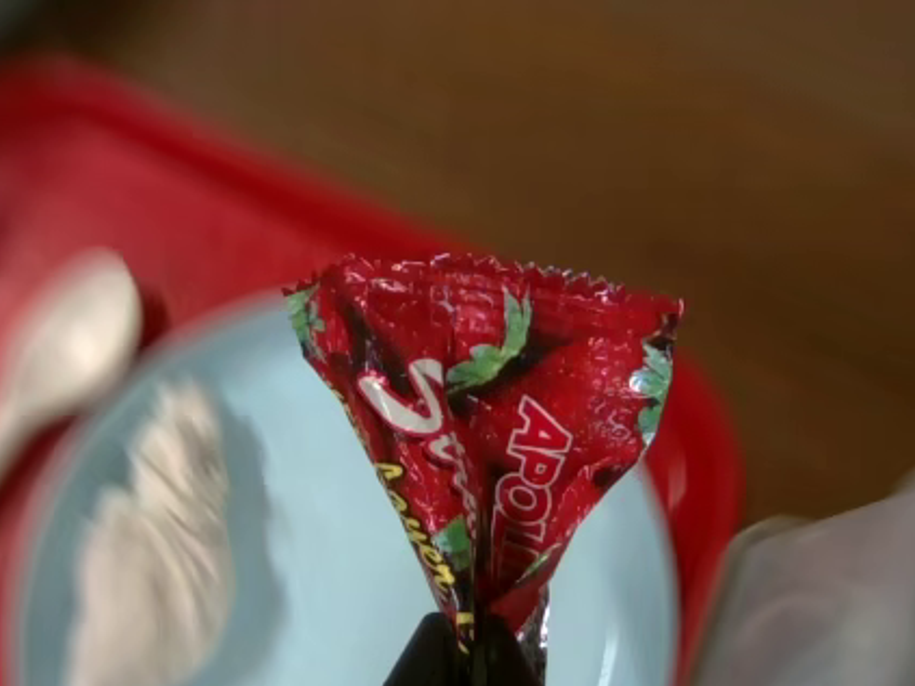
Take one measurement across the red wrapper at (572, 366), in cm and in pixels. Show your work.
Physical size ≈ 4.5 cm
Endpoints: (377, 472), (680, 309)
Size in pixels = √((680 - 377)² + (472 - 309)²) = 344 px
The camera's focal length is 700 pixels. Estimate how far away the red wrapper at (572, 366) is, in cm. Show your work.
Depth = focal length · physical size / size in pixels = 700 · 4.5 / 344 = 9.2 cm
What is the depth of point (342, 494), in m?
0.225
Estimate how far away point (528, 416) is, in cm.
8.9
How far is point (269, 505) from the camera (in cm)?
22.1
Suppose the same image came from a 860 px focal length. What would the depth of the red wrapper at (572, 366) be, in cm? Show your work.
Depth = focal length · physical size / size in pixels = 860 · 4.5 / 344 = 11.2 cm
